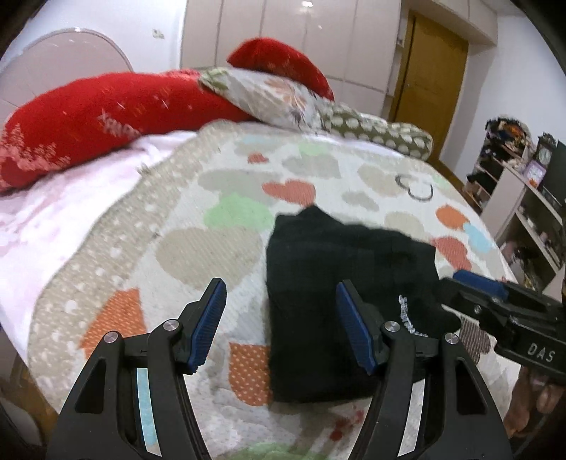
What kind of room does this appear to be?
A bedroom

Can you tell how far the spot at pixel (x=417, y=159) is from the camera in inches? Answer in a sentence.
The depth is 24.9 inches.

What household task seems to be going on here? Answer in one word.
Folding

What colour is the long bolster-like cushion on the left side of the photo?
Red with white patterns

